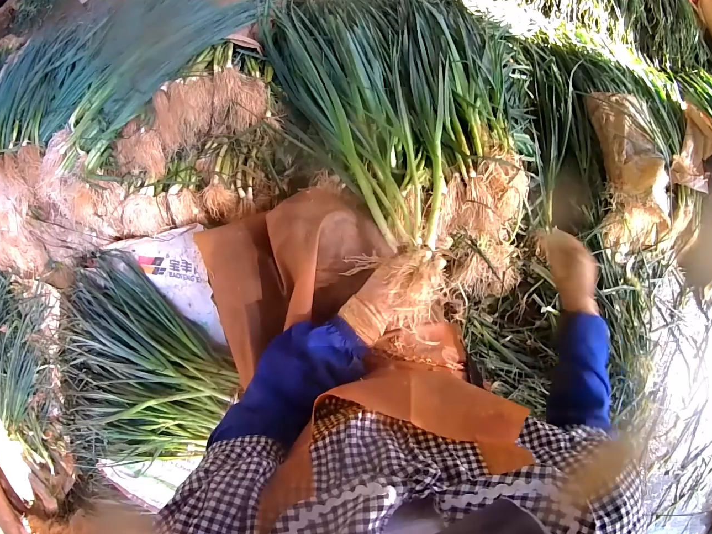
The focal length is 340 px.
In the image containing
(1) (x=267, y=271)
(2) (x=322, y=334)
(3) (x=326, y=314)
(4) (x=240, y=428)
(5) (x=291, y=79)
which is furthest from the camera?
(5) (x=291, y=79)

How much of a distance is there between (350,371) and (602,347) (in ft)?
1.201

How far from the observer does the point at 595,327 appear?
1.300 ft

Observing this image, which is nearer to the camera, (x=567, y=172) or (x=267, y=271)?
(x=267, y=271)

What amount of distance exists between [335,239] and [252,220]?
17.3 cm

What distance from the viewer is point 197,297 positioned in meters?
0.785

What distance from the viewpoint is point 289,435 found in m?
0.340

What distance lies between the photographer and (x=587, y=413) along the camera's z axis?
35.3 centimetres

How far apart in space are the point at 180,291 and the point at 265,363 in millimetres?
491

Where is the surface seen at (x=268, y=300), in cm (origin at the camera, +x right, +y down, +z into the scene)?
(-14.1, 5.5, 53.3)

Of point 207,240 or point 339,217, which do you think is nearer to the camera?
point 339,217

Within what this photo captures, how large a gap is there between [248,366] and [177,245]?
0.441 m

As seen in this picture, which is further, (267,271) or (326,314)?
(267,271)

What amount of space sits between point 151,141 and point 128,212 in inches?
7.11

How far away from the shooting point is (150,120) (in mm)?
574

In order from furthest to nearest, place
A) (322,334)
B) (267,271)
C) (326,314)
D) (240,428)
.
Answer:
(267,271) > (326,314) > (322,334) > (240,428)

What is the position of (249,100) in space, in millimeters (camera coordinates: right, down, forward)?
(-224, -343, 620)

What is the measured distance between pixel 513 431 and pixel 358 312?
247mm

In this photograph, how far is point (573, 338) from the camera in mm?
405

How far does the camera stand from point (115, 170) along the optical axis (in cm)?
64.1

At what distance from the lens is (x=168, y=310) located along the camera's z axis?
0.778 meters

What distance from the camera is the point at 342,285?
0.487 metres

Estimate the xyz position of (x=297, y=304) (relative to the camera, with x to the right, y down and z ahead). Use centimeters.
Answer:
(-8.6, 5.6, 49.5)
